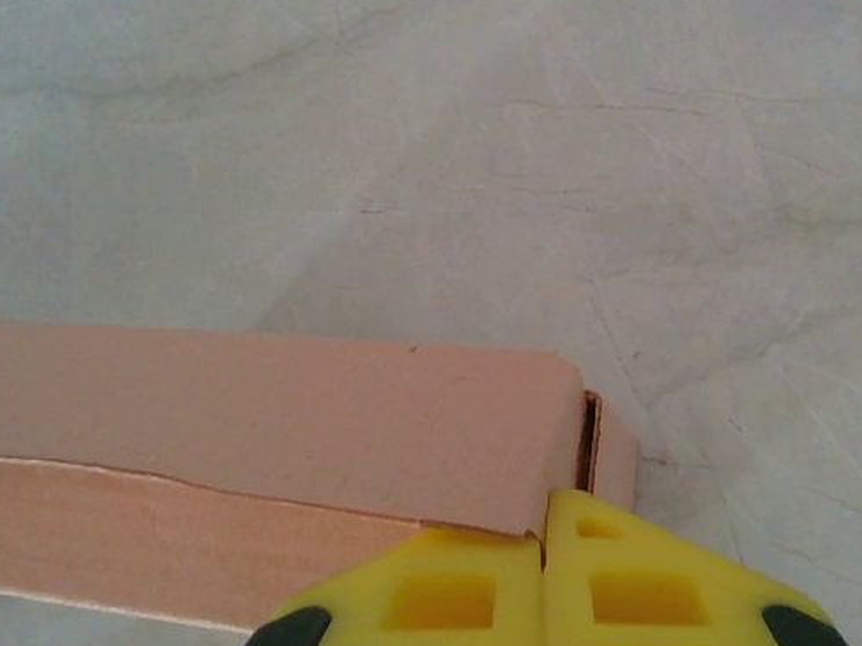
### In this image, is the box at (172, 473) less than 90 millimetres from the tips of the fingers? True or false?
True.

